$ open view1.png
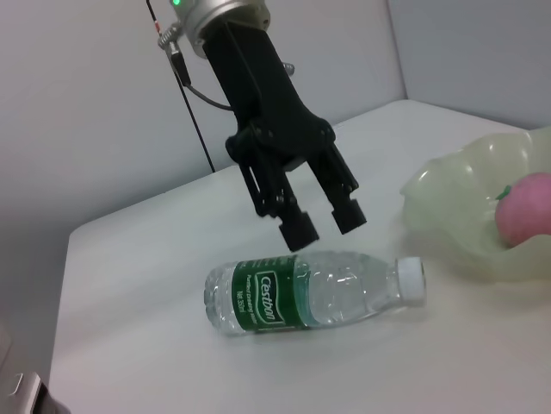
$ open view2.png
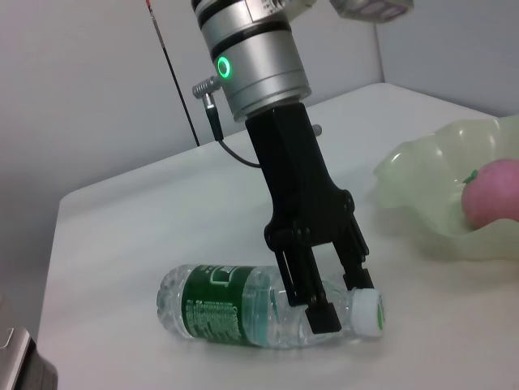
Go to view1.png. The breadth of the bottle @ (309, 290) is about 6.1 centimetres.
